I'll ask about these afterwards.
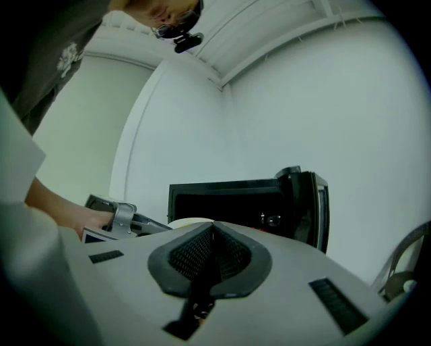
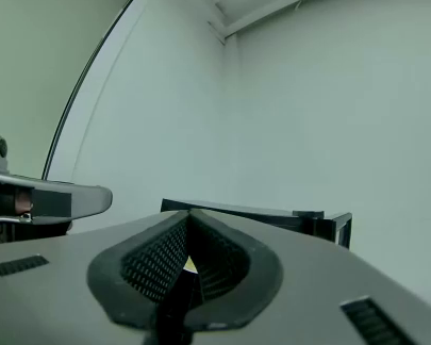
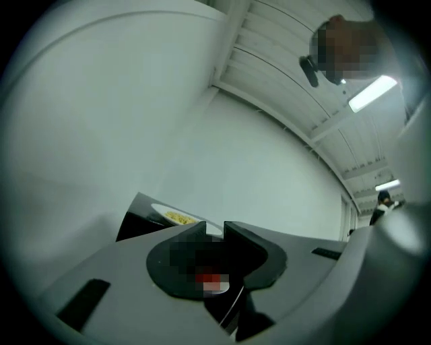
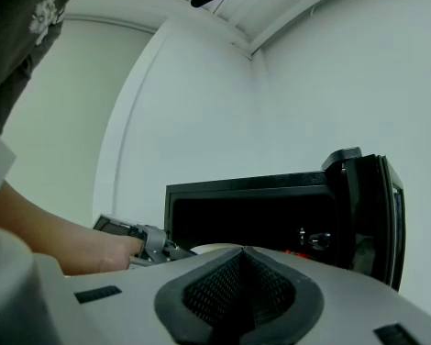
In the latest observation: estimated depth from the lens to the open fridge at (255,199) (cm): 22
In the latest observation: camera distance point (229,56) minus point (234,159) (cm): 22
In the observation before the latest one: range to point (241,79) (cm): 118
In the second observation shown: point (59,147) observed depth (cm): 46
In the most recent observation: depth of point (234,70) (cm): 116
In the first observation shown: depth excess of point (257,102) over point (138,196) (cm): 41
